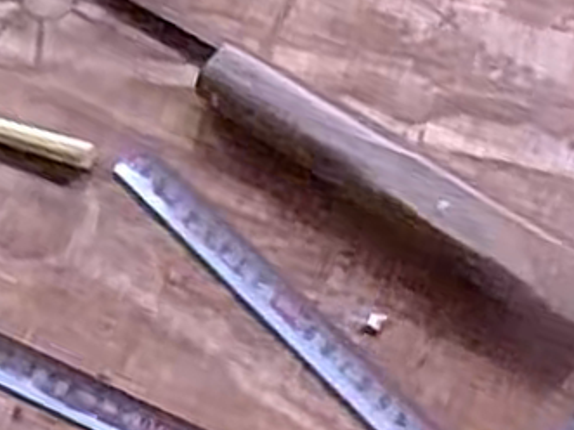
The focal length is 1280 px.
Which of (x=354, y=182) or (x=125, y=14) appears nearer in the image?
(x=354, y=182)

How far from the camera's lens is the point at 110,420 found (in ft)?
1.572

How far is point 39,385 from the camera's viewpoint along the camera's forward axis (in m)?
0.487

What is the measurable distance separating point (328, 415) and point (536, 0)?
0.686 feet

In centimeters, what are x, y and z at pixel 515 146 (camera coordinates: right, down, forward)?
(9.5, -2.8, 52.5)

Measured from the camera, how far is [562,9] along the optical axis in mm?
554

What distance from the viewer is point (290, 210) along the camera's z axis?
0.515 meters

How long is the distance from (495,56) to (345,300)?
130 mm

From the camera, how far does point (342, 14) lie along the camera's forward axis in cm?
55.7

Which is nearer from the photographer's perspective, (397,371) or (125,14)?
(397,371)

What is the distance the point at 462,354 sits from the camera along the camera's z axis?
0.485m

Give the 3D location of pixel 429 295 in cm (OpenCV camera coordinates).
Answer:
(5.5, 3.1, 49.6)

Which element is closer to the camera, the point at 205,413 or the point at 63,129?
the point at 205,413

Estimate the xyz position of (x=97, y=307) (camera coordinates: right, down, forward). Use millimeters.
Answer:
(-73, 36, 503)

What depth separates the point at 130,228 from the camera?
51.7 centimetres

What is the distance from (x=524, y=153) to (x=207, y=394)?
16.3 cm

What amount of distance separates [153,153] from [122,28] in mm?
64

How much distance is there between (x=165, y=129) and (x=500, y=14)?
15.2cm

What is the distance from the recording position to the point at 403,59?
545 millimetres

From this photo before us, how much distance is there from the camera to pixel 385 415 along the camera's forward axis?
1.553 feet

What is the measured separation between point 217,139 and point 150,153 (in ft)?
0.091
